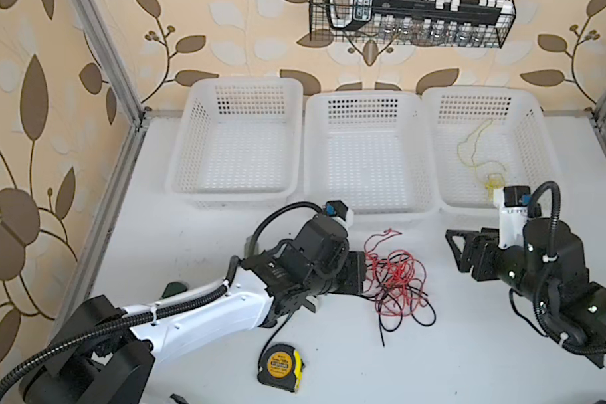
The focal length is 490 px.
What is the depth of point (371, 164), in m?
1.130
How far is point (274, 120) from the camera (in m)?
1.196
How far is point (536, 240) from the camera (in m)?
0.607
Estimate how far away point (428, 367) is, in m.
0.843
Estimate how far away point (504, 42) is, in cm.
89.6
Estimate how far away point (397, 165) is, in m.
1.126
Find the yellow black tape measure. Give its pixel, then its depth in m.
(281, 367), 0.816 m
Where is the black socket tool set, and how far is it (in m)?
(433, 11), 0.837 m
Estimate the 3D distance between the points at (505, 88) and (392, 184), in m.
0.373
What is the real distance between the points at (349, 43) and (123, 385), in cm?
85.5
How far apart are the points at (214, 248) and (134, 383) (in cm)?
56.5
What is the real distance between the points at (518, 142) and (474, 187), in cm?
16.4
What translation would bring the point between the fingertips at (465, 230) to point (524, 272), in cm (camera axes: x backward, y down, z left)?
17.0, 3.1, -3.3
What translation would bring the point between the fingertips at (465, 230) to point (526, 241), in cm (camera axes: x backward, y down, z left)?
20.1, -1.4, -2.4
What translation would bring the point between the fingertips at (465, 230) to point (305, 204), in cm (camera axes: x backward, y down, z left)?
0.4, -4.4, 26.4
